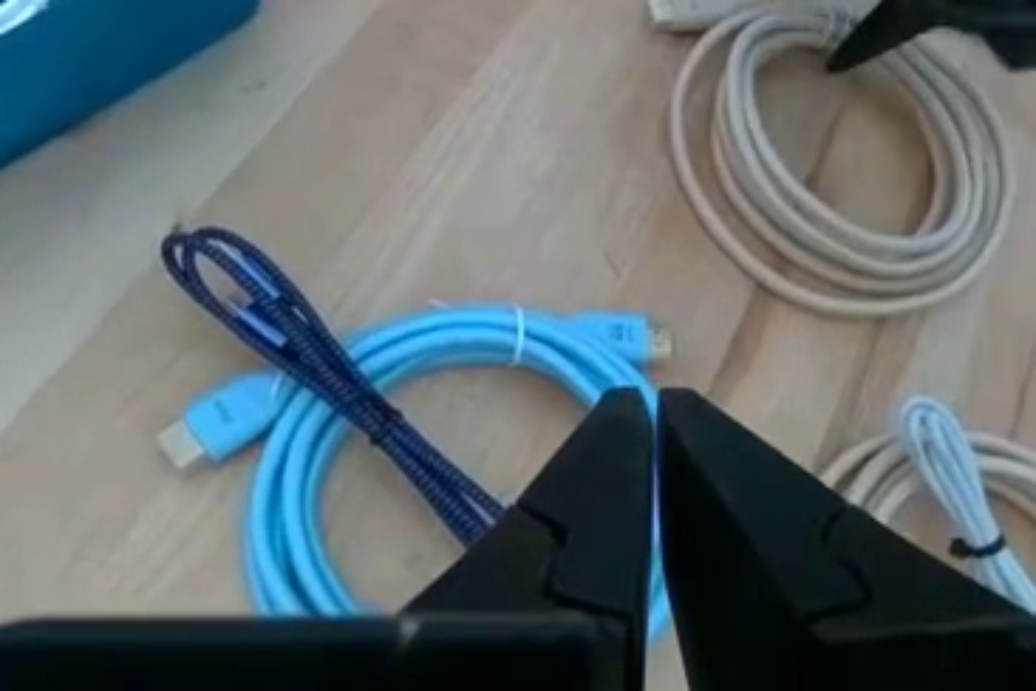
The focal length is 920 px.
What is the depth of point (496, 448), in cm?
30.9
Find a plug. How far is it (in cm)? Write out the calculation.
Position in the image: (230, 417)
Opposite edges: (168, 456), (284, 384)
Size in pixels = √((284 − 168)² + (456 − 384)²) = 137 px
Real size ≈ 3.9 cm
Distance = focal length × real size ÷ size in pixels = 920 × 3.9 ÷ 137 = 26.2 cm
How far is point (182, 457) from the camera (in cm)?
27.4
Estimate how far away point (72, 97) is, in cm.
29.9
